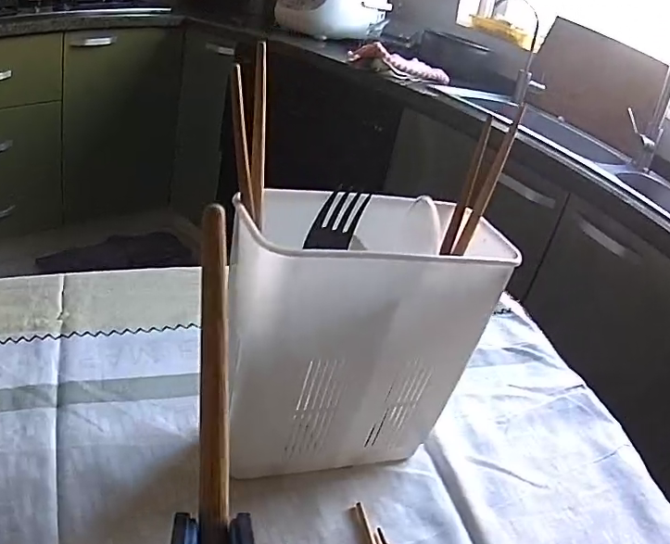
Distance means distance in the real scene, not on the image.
The segment joining pixel (270, 45) and pixel (364, 169) has a length of 0.44 m.
Of the two, pixel (66, 37) and pixel (110, 454), the one nearest the camera is pixel (110, 454).
Relative to the camera, pixel (76, 297) sits at a depth of 0.43 m.
Pixel (76, 297) lies at a distance from pixel (178, 422) of about 0.16 m.
A string stretched from pixel (110, 454) to pixel (66, 37) would measure 1.50 m.
The nearer to the camera, of pixel (178, 422) and pixel (355, 108), is pixel (178, 422).
Pixel (364, 169) is at a depth of 1.29 m.
